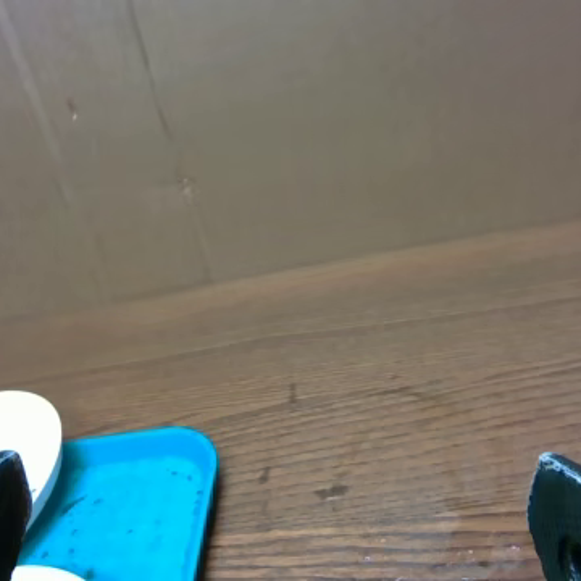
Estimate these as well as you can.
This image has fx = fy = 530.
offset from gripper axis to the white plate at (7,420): 21.8 cm left; 20.0 cm down
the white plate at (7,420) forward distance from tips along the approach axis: 26.4 cm
